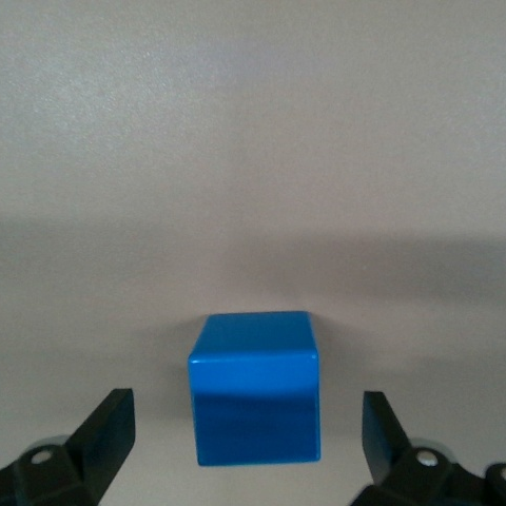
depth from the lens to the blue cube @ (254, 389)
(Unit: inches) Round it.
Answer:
6 in, roughly.
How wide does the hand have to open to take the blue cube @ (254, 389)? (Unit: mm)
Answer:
My estimate is 50 mm.
